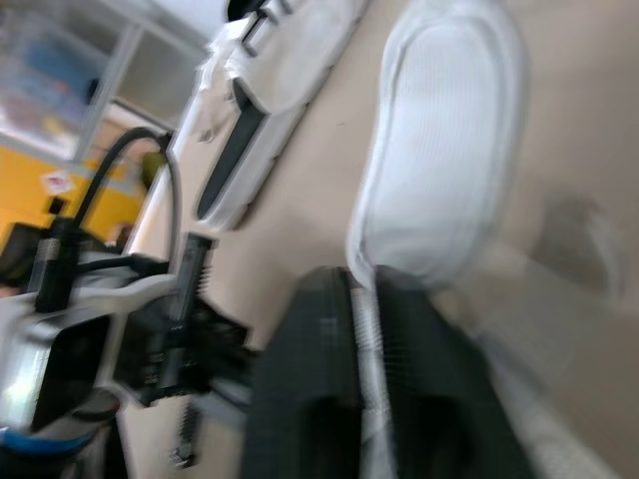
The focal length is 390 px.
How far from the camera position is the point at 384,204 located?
0.398 feet

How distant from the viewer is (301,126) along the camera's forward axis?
13.48 inches

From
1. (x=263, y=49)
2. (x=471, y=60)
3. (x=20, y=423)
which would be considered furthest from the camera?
(x=263, y=49)

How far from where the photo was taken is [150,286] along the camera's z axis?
20.3cm

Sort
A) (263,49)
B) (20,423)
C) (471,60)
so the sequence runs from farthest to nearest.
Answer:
(263,49)
(20,423)
(471,60)

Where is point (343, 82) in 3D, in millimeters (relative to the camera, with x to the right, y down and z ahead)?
(20, -127, 312)

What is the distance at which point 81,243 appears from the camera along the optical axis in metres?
0.175

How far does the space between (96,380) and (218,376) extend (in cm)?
5.3

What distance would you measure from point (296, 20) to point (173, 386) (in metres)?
0.284

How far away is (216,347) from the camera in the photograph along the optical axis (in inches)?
7.80

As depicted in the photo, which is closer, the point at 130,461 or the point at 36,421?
the point at 36,421

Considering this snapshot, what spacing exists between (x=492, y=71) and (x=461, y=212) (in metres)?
0.038

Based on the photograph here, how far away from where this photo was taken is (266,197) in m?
0.350

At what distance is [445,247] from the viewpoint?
0.099 m

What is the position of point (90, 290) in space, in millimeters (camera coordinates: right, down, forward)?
(-107, 23, 182)

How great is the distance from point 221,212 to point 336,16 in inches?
7.51

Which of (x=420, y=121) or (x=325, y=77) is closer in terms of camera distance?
(x=420, y=121)

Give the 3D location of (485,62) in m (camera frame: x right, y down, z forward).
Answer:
(0.045, -0.048, 0.103)

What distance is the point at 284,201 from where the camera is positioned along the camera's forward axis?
0.322 metres

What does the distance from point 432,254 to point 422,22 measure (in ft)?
0.227

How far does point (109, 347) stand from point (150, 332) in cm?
1.8

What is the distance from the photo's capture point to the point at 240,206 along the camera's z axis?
349 mm

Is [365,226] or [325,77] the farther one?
[325,77]
